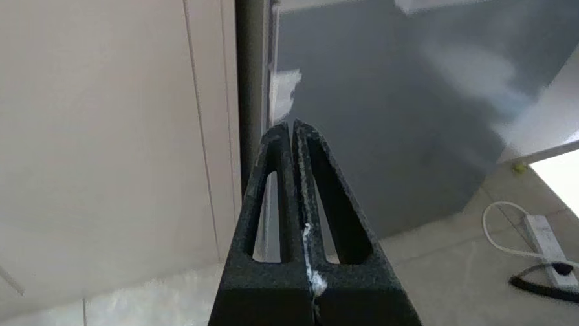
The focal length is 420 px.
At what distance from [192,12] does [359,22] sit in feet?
0.74

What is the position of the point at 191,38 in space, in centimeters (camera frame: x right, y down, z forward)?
(-13.9, -17.7, 57.8)

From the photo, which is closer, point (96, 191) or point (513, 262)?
point (96, 191)

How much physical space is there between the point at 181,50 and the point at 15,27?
20.9 cm

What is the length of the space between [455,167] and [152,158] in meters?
0.69

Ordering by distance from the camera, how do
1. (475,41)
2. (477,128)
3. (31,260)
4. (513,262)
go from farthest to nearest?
1. (513,262)
2. (477,128)
3. (31,260)
4. (475,41)

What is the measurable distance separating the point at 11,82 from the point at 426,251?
1064 millimetres

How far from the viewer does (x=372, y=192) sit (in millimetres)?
952

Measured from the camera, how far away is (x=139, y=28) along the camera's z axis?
0.53 meters

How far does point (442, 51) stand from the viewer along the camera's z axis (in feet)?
2.21

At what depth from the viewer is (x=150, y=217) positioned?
2.819 feet

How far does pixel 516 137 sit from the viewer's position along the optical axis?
3.877ft

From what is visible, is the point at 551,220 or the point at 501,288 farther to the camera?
the point at 551,220

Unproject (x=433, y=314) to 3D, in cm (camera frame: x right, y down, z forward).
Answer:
(35.8, 37.7, 108.0)

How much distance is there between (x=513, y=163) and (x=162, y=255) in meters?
1.14

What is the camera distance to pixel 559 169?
1413 millimetres

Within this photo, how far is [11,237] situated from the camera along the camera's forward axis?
2.414 feet

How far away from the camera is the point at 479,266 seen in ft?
3.84

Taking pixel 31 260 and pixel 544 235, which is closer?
pixel 31 260

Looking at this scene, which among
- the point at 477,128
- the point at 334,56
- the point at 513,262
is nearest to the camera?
the point at 334,56

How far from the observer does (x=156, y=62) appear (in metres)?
0.58

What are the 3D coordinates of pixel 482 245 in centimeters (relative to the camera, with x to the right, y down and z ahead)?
(53.5, 23.0, 121.3)

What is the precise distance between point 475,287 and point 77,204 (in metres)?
0.99
